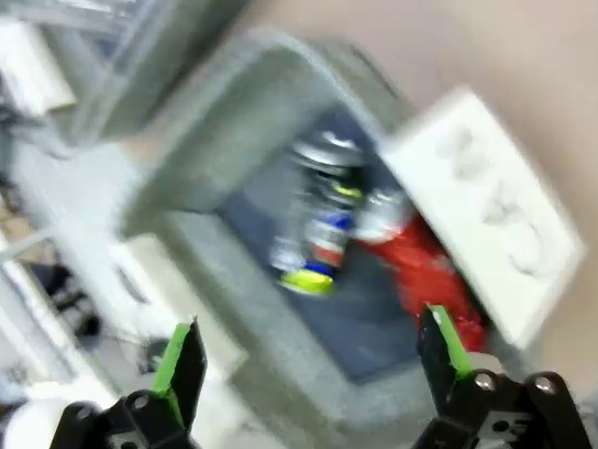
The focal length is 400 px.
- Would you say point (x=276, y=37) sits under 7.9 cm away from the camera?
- Nope.
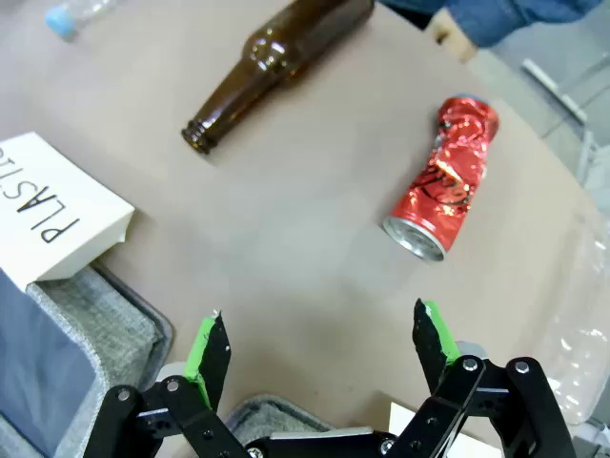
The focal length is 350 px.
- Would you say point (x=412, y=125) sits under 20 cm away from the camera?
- Nope.
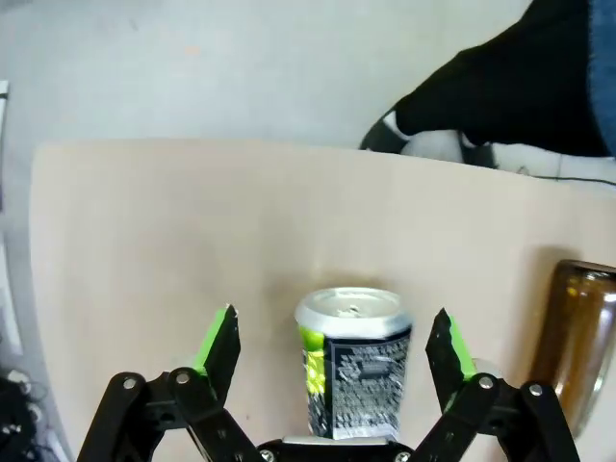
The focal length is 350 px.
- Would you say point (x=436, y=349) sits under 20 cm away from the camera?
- Yep.
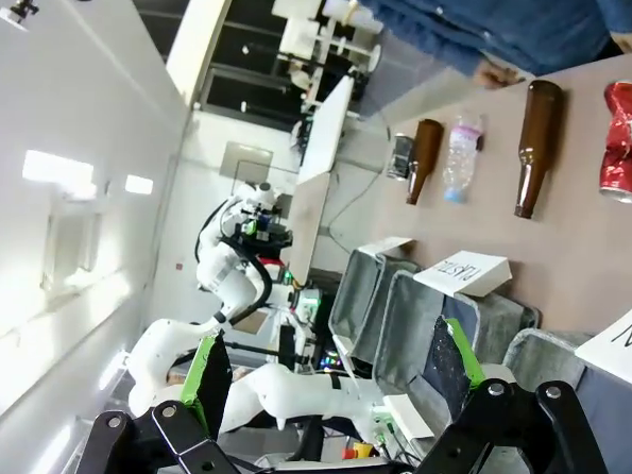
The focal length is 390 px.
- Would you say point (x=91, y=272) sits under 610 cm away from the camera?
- Yep.
